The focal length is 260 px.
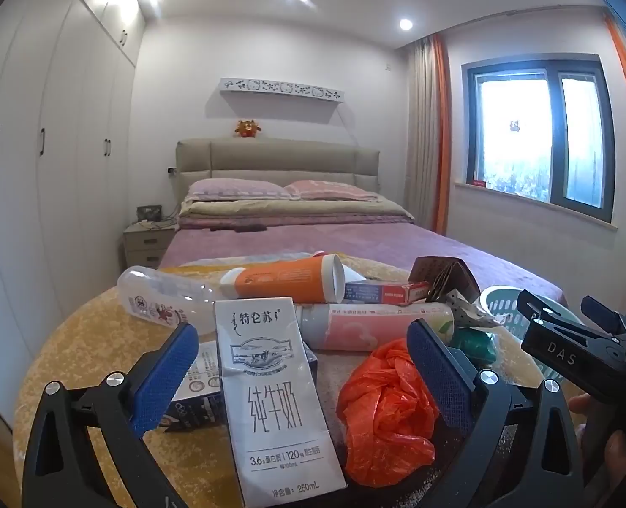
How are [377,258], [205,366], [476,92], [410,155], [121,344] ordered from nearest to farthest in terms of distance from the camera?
[205,366] < [121,344] < [377,258] < [476,92] < [410,155]

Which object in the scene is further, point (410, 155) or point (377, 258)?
point (410, 155)

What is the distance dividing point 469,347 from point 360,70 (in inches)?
113.93

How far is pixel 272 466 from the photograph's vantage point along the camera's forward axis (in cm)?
9.5

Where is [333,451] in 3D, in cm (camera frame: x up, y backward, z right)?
(-10.3, -10.7, 1.2)

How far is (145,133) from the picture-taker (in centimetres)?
174.9

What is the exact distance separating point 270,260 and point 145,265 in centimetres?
181.2

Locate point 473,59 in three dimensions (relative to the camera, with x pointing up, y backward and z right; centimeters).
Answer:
(181.0, -156.2, 153.4)

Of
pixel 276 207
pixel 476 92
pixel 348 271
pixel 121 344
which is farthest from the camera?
pixel 476 92

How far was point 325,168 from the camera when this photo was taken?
2259mm

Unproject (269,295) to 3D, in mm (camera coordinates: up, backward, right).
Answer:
(-41, -250, -43)

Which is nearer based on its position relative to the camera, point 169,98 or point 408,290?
point 408,290

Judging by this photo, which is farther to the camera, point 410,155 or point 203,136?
point 410,155

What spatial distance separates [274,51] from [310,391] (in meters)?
2.69

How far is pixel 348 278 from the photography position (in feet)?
1.11

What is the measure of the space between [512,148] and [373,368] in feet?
7.92

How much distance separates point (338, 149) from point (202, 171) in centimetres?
122.5

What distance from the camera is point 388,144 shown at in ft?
8.50

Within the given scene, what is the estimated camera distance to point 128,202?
6.162 feet

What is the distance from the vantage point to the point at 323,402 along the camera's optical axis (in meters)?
0.18

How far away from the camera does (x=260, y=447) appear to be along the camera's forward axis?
10.3 centimetres

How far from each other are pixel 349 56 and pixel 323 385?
116.16 inches

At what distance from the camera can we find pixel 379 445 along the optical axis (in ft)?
0.33
